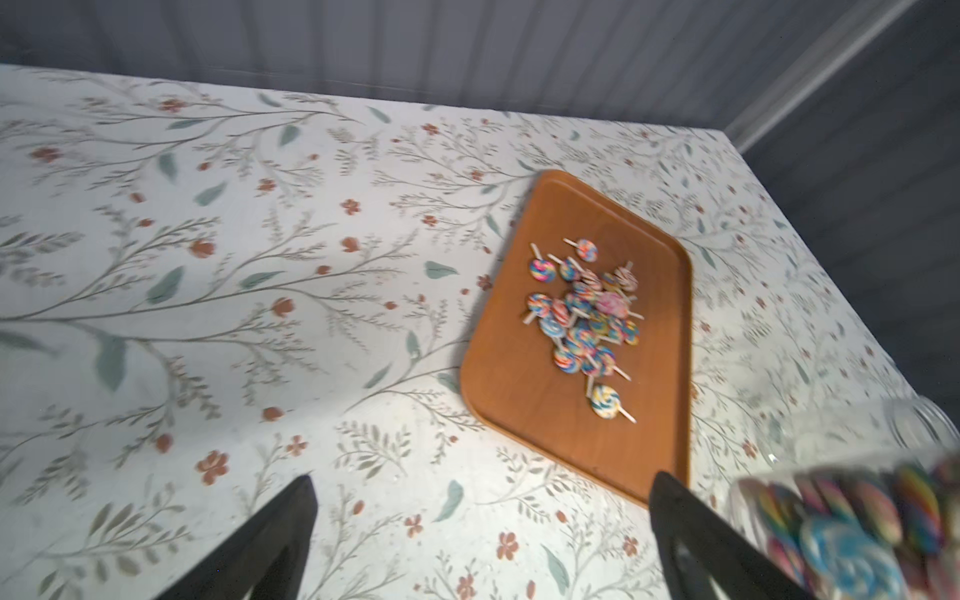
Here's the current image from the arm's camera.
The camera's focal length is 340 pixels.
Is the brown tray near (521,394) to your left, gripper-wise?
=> No
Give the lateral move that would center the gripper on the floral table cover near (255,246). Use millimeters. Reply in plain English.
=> For the fingers to line up with the floral table cover near (255,246), the hand should shift 181 mm left.
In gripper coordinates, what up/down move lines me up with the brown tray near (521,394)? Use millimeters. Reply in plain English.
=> The TCP, moving up or down in the tool frame to center on the brown tray near (521,394), needs to go 110 mm down.
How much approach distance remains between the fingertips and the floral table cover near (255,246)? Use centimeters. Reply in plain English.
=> Along the tool axis, the floral table cover near (255,246) sits beyond the tool tip by 19.8 cm.
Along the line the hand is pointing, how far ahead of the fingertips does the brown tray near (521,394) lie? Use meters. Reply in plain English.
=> The remaining forward travel before the fingers are even with the brown tray near (521,394) is 0.159 m.
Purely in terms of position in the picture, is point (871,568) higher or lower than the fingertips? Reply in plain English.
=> Point (871,568) is lower in the picture.
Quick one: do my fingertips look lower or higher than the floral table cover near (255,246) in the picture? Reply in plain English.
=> In the picture, the fingertips appear lower than the floral table cover near (255,246).
